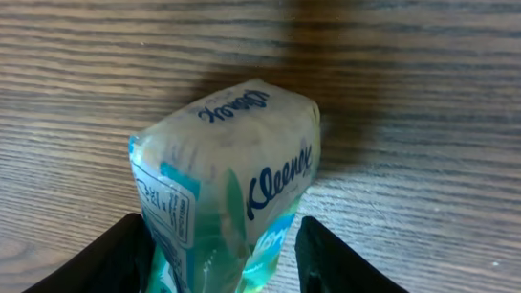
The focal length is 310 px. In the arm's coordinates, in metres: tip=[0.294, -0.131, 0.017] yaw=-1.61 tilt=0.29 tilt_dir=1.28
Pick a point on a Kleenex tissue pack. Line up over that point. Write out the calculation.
Kleenex tissue pack: pixel (225, 159)
Spot straight below the gripper: (215, 231)
Gap right in the image ≈ 0.007 m
Gap up in the image ≈ 0.034 m
Image right, in the arm's axes = (cos(yaw), sin(yaw)) = (cos(-1.61), sin(-1.61)) = (-0.039, -0.999)
Image up, in the arm's axes = (-sin(yaw), cos(yaw)) = (0.999, -0.039)
Move = gap right × image right + gap up × image up = 0.007 × (-0.039, -0.999) + 0.034 × (0.999, -0.039) = (0.034, -0.008) m
Target = tip + move = (0.294, -0.131) + (0.034, -0.008) = (0.328, -0.139) m
Distance to move = √(0.034² + (-0.008)²) = 0.035 m
Lined up before the move (within 0.02 m)? 0.035 ≥ 0.02, so no
